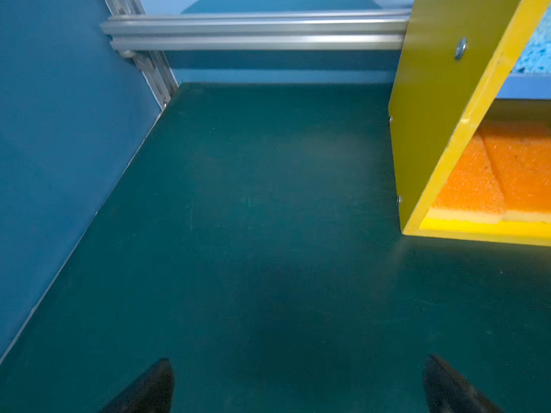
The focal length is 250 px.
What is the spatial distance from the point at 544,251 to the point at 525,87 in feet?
0.561

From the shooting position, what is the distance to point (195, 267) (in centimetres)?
24.7

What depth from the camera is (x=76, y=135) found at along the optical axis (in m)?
0.338

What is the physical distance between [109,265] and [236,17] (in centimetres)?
32.1

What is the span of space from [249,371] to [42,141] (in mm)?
322

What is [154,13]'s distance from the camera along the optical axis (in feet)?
1.309

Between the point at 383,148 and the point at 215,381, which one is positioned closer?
the point at 215,381

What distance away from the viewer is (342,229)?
24.5 cm

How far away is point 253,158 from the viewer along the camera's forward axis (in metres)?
0.323

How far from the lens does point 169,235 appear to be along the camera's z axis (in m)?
0.273

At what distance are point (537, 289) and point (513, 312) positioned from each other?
32 mm

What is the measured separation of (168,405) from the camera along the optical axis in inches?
3.50

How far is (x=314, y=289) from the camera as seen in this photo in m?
0.216

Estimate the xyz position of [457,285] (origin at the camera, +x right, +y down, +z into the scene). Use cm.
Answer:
(15.7, 6.4, 19.9)

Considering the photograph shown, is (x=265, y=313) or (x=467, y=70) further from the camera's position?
(x=265, y=313)

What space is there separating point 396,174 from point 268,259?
0.164 metres

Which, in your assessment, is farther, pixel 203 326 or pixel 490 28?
pixel 203 326

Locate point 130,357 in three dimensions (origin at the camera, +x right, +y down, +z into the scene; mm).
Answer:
(-117, 115, 209)

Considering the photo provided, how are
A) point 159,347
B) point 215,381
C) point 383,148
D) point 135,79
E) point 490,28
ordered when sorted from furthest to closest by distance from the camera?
point 135,79, point 383,148, point 159,347, point 215,381, point 490,28

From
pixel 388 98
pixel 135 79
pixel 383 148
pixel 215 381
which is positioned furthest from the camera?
pixel 135 79

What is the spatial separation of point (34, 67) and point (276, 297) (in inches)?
13.57

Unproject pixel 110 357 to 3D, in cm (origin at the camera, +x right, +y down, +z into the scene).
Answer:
(-13.5, 11.6, 21.2)

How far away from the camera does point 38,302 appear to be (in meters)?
0.255
